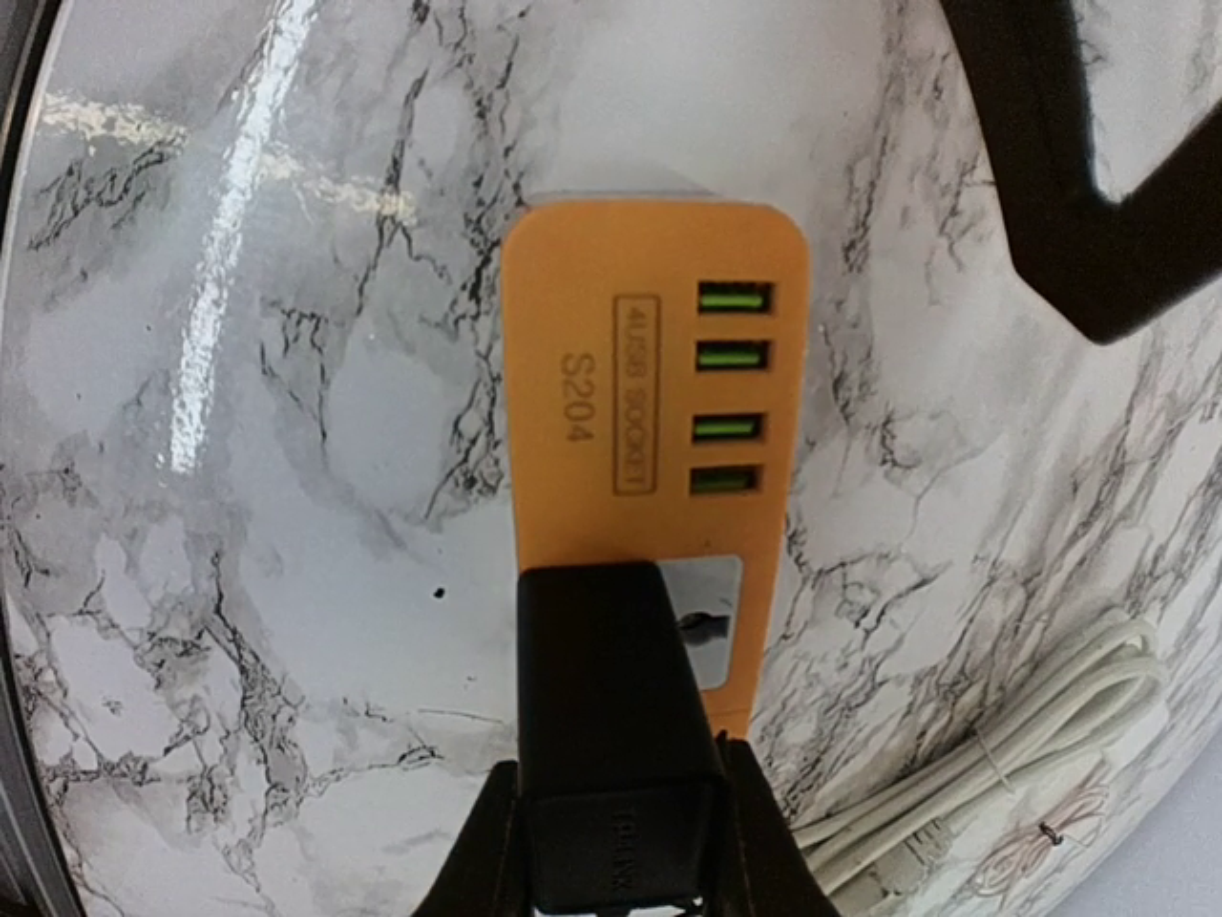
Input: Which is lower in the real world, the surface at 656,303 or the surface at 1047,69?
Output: surface at 656,303
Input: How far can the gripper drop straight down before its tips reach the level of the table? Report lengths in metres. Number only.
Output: 0.063
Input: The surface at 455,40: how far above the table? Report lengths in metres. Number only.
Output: 0.000
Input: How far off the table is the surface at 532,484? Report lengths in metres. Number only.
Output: 0.031
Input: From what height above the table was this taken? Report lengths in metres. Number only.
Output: 0.127
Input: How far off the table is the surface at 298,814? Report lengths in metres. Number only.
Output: 0.000
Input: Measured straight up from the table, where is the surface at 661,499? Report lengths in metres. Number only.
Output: 0.032
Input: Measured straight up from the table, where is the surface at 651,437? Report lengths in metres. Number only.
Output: 0.031
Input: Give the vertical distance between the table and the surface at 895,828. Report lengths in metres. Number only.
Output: 0.020
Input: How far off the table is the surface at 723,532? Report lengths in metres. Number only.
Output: 0.032
